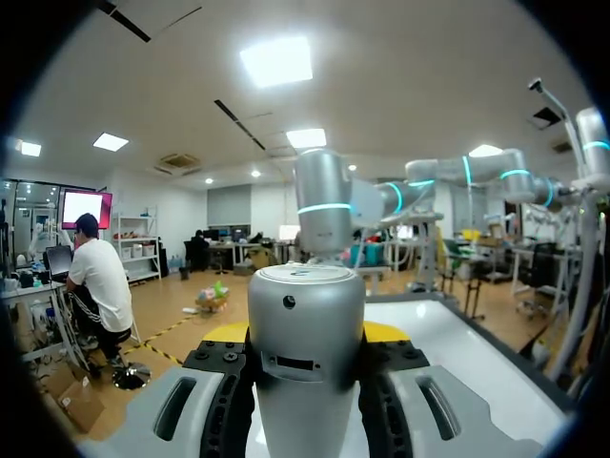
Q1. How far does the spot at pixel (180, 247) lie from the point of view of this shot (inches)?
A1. 184.8 in or so.

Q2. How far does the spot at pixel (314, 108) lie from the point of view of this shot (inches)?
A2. 89.7 in or so.

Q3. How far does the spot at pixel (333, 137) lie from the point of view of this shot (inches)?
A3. 124.0 in or so.

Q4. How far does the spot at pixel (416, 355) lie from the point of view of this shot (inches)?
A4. 2.5 in or so.

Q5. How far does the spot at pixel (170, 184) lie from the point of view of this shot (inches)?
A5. 169.5 in or so.

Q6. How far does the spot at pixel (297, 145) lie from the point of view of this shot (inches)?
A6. 134.4 in or so.

